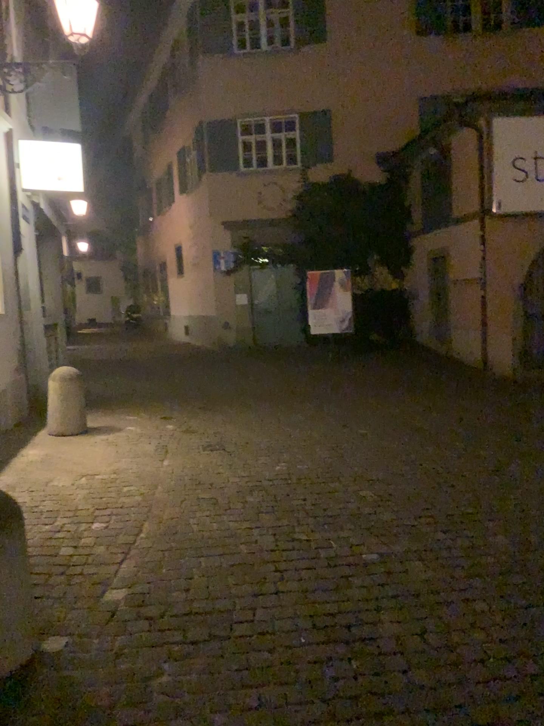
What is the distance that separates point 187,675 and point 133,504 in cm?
192

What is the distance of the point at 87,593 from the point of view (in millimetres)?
2916

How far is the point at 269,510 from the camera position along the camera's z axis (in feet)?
13.1

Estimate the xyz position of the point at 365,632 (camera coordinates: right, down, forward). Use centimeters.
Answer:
(40, 118, 257)

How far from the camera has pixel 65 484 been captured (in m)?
4.52

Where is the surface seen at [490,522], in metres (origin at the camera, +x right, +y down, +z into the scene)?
(1.38, 1.05, 3.80)

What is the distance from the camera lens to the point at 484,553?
337 cm

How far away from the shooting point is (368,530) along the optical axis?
368 cm

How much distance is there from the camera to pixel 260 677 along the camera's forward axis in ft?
7.45

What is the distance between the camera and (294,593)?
115 inches

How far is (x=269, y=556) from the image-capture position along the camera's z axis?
333 centimetres

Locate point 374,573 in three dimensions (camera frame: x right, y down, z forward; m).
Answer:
(0.53, 1.13, 3.12)

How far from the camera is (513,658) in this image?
2424mm

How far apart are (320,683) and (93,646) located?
3.10 ft

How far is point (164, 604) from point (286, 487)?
1.74m
